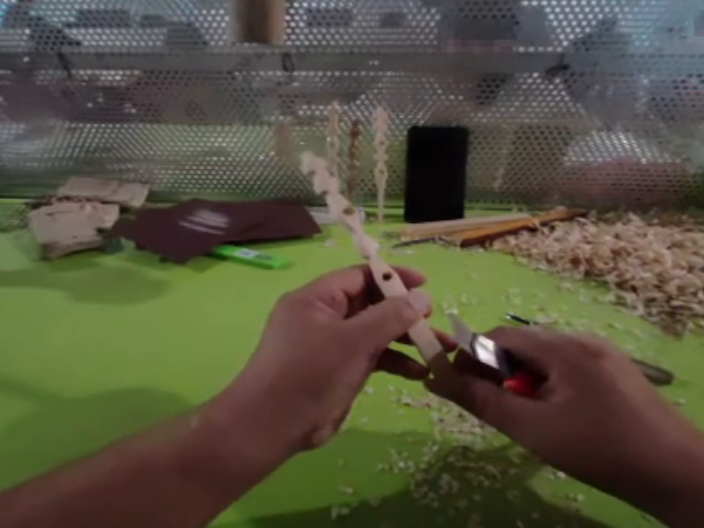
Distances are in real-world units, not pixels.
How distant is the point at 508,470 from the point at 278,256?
36.3cm

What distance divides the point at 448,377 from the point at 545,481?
11.3 cm

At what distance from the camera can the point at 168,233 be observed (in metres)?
0.65

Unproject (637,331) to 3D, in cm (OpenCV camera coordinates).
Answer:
(24.8, 7.6, 47.6)

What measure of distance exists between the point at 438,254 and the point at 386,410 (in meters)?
0.29

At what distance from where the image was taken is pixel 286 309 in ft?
0.95

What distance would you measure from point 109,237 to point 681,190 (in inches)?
31.81

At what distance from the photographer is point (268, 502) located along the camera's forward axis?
12.43 inches

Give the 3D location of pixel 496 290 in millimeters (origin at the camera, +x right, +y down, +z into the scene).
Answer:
(145, 33, 539)

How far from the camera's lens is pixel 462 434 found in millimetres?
365

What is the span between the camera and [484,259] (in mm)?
607

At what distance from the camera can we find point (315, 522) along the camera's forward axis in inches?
11.92

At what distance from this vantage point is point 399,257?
62.4 centimetres

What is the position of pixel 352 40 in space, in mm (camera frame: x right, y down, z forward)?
(12, -2985, 4995)

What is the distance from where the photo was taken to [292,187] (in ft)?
2.61

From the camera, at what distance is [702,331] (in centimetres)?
47.6

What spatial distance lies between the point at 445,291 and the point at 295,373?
1.000 feet
